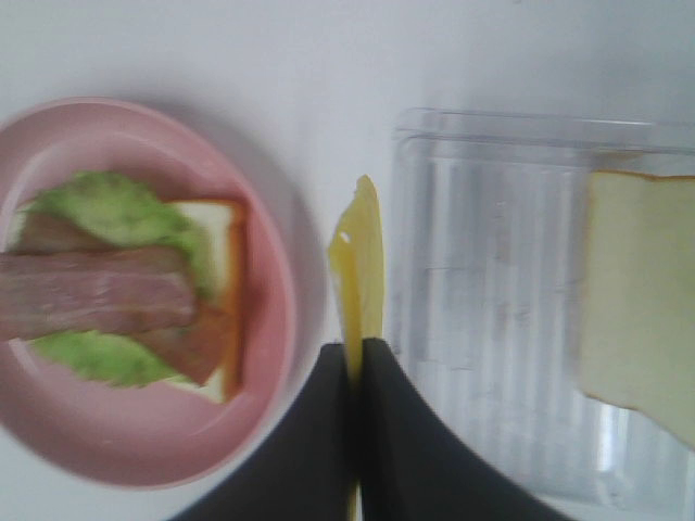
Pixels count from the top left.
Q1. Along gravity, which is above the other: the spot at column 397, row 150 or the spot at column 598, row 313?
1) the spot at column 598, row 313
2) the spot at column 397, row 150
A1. 1)

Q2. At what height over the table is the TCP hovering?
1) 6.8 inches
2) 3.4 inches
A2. 1)

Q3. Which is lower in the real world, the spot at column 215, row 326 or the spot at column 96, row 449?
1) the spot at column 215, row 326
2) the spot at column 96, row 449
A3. 2)

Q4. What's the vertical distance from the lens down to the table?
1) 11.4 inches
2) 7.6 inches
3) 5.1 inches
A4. 1)

